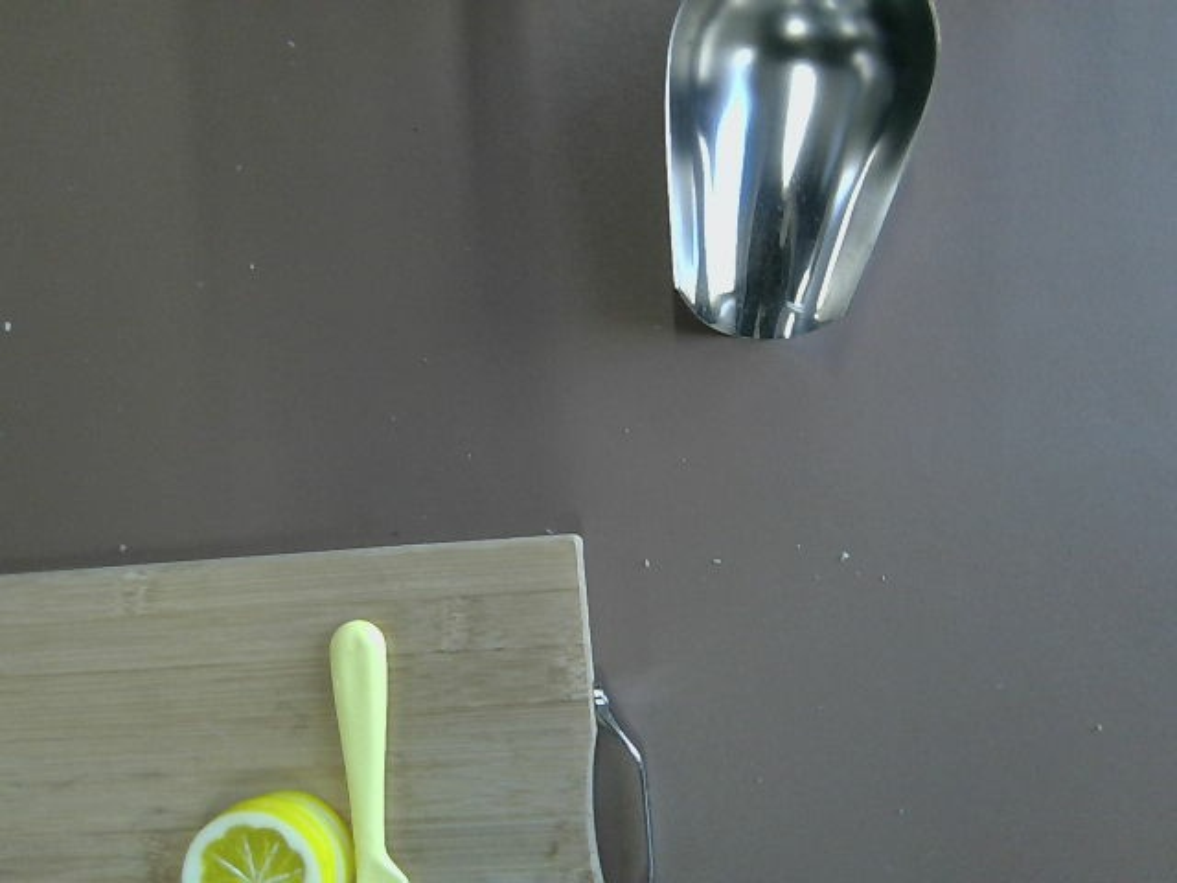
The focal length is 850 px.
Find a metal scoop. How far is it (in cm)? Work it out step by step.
Position in the image: (795, 96)
Endpoints: (668, 169), (902, 169)
Size in the image = 902 - 668 = 234 px
Real size ≈ 8.7 cm
Depth = focal length · real size / size in the image = 850 · 8.7 / 234 = 31.6 cm
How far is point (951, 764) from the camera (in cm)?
34.6
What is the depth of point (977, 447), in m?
0.34
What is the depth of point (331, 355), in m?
0.36
